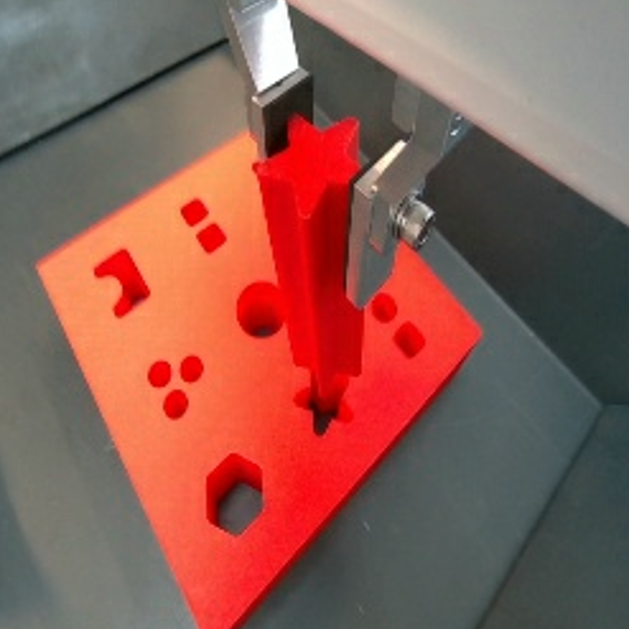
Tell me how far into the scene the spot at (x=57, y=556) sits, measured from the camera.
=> 253 mm
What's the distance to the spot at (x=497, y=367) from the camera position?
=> 335 mm
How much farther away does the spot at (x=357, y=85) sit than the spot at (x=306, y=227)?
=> 272 mm
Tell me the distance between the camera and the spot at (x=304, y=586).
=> 258 mm
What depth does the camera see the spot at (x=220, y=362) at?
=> 262 mm
